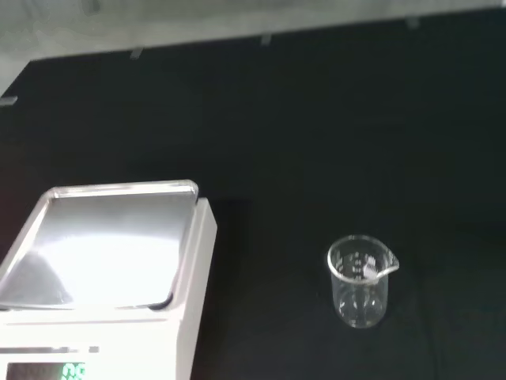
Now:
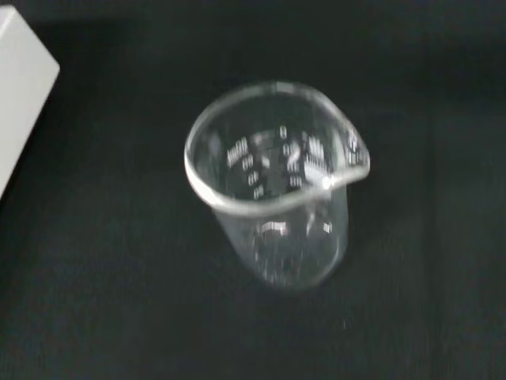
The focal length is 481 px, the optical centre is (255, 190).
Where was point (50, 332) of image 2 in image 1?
[248, 356]
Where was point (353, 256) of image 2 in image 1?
[389, 312]
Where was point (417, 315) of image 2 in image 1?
[422, 335]
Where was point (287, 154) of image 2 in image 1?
[357, 265]
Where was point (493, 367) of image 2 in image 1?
[457, 353]
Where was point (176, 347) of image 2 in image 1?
[314, 358]
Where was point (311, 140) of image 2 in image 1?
[369, 257]
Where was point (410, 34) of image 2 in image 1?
[398, 208]
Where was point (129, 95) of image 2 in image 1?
[257, 240]
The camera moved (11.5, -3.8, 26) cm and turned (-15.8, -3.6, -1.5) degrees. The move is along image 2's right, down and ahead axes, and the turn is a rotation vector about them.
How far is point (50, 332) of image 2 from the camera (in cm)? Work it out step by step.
In image 1: (248, 356)
Lens distortion: small
Corrected for the turn = (248, 356) rotated by (15.8, 3.6, 1.5) degrees = (276, 217)
Parallax in x = 276 - 50 = 226 px
Pixels from centre = 276 - 255 = 21 px
Depth = (focal length · move right - pixels from centre · move ahead) / parallax = (481 · 11.5 - 21 · 26) / 226 = (5531.5 - 546) / 226 = 4985.5 / 226 = 22.1 cm
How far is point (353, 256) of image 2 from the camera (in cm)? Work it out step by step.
In image 1: (389, 312)
Lens distortion: small
Corrected for the turn = (389, 312) rotated by (15.8, 3.6, 1.5) degrees = (416, 182)
Parallax in y = 182 - 256 = -74 px
Pixels from centre = 182 - 190 = -8 px
Depth = (focal length · move down - pixels from centre · move ahead) / parallax = (481 · (-3.8) - (-8) · 26) / (-74) = (-1827.8 - (-208)) / (-74) = -1619.8 / (-74) = 21.9 cm
